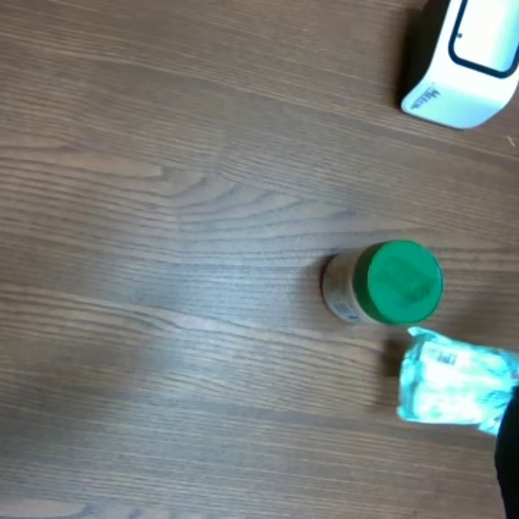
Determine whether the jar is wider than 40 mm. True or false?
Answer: true
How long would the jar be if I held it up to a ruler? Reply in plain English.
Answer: Roughly 98 mm at its longest.
